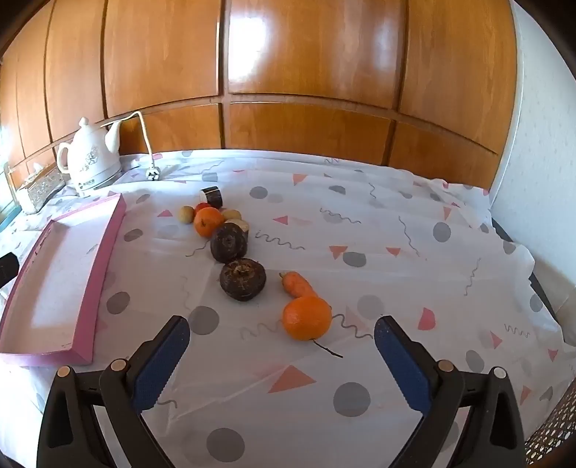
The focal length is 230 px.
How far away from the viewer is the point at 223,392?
5.25 inches

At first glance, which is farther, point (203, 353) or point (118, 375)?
point (203, 353)

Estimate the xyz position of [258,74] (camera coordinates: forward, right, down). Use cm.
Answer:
(39.4, -5.8, -34.2)

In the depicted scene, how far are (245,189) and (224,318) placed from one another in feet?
0.815

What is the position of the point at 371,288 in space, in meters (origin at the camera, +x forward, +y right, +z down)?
(0.233, 0.093, 0.059)

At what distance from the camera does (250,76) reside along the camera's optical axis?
0.396m

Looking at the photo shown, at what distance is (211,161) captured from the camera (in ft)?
1.557

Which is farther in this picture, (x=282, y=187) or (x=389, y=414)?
(x=282, y=187)

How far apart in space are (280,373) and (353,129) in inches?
18.96

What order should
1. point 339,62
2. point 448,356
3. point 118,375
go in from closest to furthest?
point 118,375, point 448,356, point 339,62

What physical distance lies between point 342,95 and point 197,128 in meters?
0.338

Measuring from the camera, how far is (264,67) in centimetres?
38.3

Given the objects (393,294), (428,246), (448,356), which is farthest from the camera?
(428,246)

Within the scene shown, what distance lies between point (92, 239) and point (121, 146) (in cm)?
39.6

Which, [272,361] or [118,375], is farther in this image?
[272,361]

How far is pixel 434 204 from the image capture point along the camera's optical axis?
1.226ft

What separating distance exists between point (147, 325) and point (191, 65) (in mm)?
520

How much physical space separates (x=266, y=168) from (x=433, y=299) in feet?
1.245

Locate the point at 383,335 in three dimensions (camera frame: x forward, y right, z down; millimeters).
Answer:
(93, 46, 47)

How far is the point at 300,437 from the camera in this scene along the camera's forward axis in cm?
10.9

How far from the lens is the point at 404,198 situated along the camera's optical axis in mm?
371

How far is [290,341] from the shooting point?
0.178m

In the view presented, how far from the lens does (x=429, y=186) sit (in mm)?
443
